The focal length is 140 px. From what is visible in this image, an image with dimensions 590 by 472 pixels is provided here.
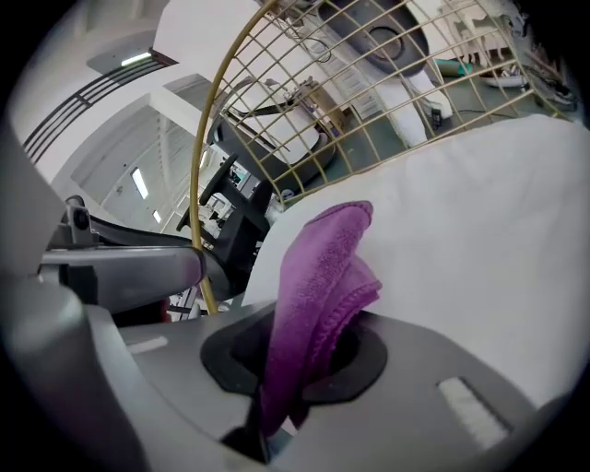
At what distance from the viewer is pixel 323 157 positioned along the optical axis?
106.3cm

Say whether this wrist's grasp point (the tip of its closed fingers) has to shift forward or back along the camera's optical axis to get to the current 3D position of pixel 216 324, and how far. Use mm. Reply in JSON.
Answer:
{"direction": "back", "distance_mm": 50}

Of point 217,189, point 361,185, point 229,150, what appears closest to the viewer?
point 361,185

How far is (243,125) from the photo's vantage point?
0.89m

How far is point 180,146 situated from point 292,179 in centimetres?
429.9

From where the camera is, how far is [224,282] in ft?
1.40

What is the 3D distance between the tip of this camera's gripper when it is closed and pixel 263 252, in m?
0.09

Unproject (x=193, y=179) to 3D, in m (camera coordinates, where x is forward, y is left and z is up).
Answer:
(0.182, 0.166, 0.084)

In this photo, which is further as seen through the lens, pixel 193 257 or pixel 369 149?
pixel 369 149

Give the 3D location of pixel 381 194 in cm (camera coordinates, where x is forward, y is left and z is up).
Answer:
(12.8, -8.6, 3.9)

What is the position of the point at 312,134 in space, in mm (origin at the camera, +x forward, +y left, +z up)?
(1023, -122, 827)

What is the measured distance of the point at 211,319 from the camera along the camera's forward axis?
0.197 feet

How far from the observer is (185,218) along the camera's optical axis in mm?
726

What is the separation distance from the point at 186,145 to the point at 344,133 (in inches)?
188.56

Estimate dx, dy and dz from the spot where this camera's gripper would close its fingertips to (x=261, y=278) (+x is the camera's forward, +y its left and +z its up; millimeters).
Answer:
(52, 36, -3)

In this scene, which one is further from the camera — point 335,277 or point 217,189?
point 217,189

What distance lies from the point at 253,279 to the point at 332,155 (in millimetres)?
1217

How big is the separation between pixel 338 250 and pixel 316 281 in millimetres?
20

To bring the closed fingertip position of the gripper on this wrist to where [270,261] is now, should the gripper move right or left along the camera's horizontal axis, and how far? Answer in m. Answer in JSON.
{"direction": "left", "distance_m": 0.026}

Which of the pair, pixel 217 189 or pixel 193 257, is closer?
pixel 193 257

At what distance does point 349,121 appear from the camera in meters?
1.37

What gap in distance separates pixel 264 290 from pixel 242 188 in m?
1.71

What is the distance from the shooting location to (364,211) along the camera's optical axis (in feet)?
0.28

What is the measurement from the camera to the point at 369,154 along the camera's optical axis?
0.86 metres

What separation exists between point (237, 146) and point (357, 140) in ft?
3.45

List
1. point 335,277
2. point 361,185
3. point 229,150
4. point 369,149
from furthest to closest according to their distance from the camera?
point 229,150 > point 369,149 > point 361,185 > point 335,277

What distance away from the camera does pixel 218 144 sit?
1.01 metres
